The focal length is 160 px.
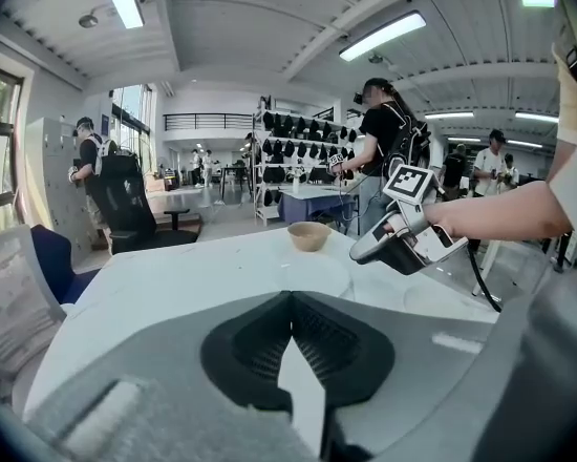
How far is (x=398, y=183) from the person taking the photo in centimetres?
22.4

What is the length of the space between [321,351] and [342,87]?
4.26 meters

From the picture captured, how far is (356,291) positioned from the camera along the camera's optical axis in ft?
0.89

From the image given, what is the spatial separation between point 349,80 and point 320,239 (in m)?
3.83

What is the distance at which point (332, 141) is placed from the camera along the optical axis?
2.75 m

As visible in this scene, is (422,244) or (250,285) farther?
(250,285)

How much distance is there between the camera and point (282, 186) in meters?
2.44

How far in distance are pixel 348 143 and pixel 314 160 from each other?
99.2 centimetres

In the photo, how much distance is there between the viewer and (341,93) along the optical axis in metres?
2.81

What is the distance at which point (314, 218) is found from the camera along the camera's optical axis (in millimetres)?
1680

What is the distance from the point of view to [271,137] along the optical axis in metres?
2.16

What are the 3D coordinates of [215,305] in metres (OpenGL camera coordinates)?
(-0.119, -0.124, -0.240)

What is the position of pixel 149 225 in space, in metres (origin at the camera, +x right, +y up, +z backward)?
(-1.155, 0.021, -1.071)

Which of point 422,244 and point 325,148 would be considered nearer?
point 422,244

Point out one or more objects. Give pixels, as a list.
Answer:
- brown bowl (308,236)

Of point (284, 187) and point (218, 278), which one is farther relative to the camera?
point (284, 187)

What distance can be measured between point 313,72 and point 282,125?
141.7 centimetres

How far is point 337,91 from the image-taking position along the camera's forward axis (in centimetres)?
276.0
